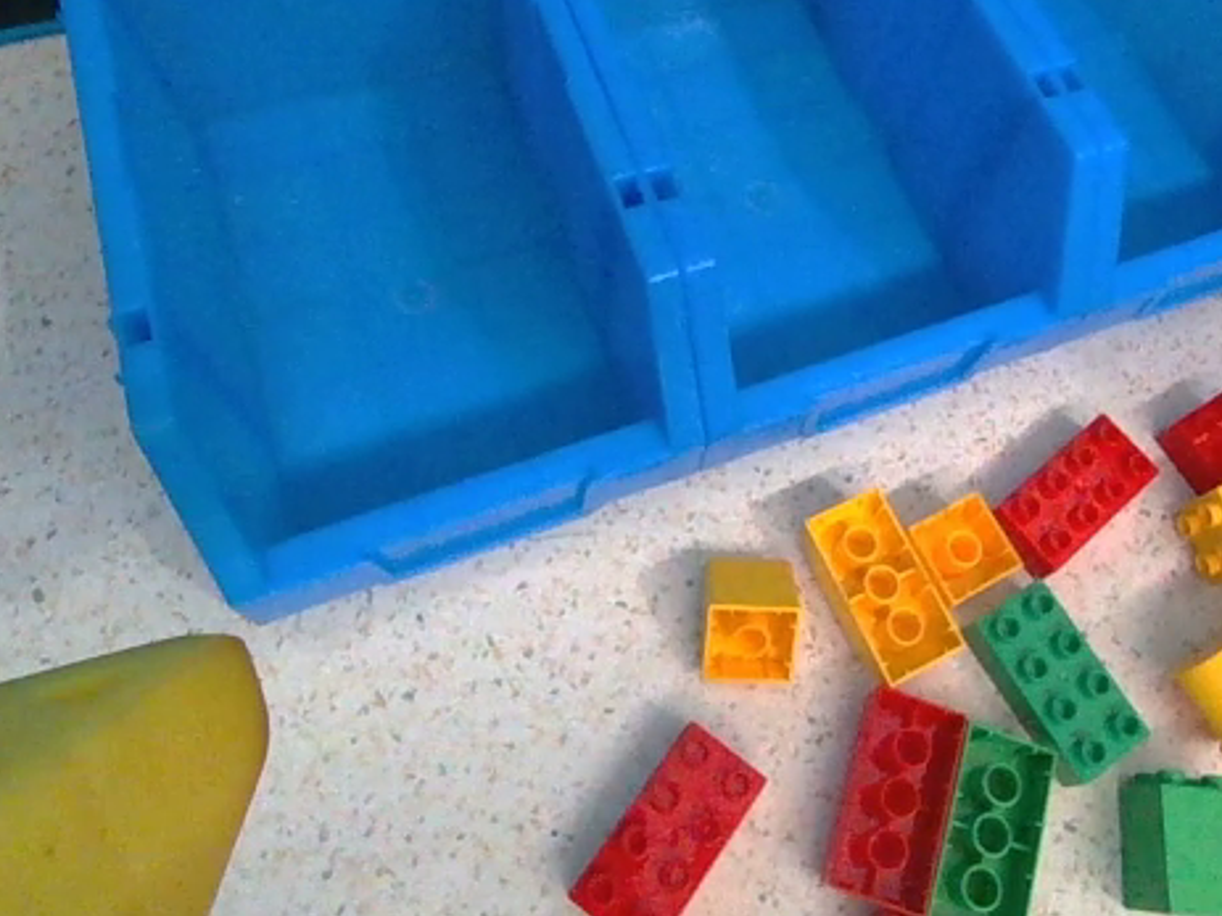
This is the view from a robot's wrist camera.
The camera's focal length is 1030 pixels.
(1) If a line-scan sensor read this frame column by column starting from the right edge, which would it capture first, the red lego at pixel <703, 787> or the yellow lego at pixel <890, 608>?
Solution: The yellow lego
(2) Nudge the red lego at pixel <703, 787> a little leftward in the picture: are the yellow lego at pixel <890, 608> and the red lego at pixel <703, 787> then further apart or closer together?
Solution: Further apart
